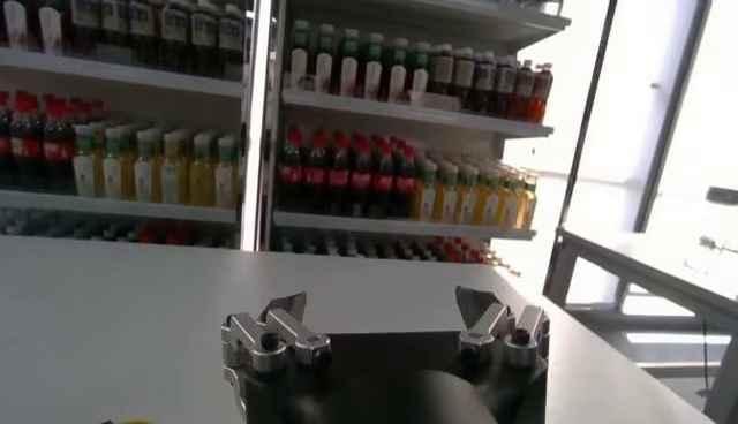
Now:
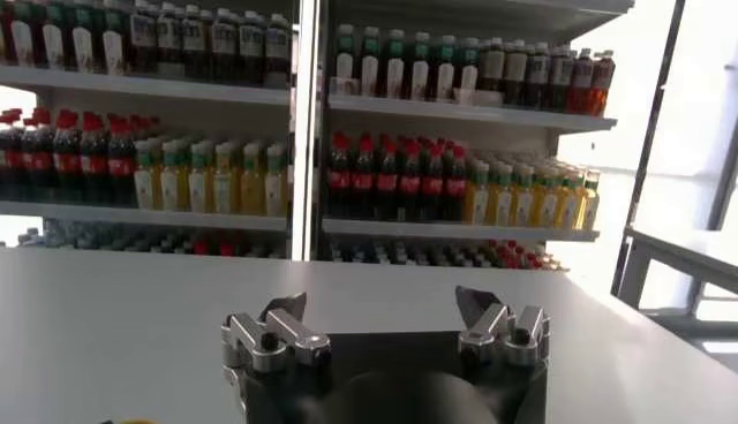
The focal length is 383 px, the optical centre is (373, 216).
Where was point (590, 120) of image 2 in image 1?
[531, 127]
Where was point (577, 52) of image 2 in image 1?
[520, 63]
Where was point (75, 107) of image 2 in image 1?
[6, 85]
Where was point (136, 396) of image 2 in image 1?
[65, 375]
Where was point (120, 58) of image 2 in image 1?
[59, 36]
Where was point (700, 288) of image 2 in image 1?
[626, 286]
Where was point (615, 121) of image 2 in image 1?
[552, 129]
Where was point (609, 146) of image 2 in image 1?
[547, 152]
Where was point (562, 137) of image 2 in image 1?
[507, 142]
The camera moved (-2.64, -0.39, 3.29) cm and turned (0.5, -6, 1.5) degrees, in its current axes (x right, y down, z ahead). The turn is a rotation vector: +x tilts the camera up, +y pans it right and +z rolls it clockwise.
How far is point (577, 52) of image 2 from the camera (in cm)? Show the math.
Match in image 1: (520, 63)
Lens distortion: small
With the camera's turn undone = (520, 63) rotated by (-0.5, 6, -1.5) degrees = (563, 55)
Disparity in x = 563 - 577 = -14 px
Pixels from centre = 563 - 373 = 190 px
Depth = (focal length * move right - pixels from centre * move ahead) / disparity = (383 * (-2.64) - 190 * 3.29) / (-14) = (-1011.12 - 625.1) / (-14) = -1636.22 / (-14) = 116.9 cm
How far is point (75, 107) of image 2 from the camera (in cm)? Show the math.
Match in image 1: (6, 85)
Lens distortion: small
With the camera's turn undone = (6, 85) rotated by (-0.5, 6, -1.5) degrees = (74, 108)
Disparity in x = 74 - 75 = -1 px, too small to triangulate
Estimated depth: about 134.6 cm
